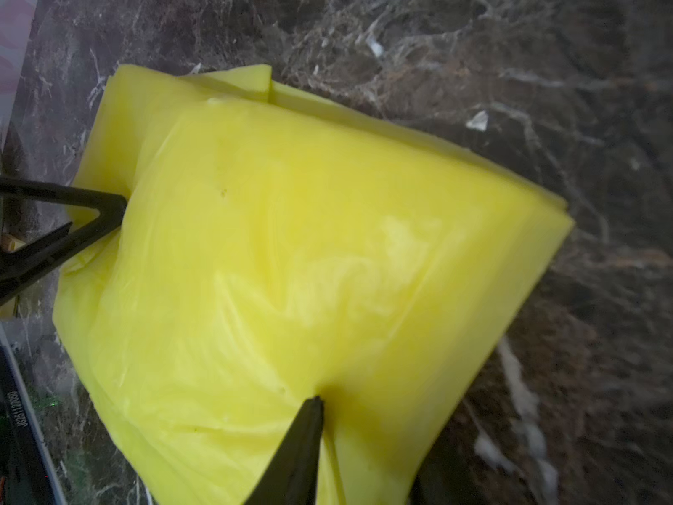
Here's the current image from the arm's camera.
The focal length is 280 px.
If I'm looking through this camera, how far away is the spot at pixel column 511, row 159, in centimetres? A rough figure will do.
9 centimetres.
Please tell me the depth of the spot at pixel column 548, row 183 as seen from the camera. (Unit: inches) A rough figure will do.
3 inches.
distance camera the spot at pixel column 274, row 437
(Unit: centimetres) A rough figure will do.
11 centimetres.
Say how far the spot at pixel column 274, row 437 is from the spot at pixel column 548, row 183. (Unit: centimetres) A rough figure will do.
13 centimetres.
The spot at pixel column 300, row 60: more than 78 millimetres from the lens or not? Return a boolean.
True
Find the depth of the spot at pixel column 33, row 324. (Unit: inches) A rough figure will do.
12 inches.
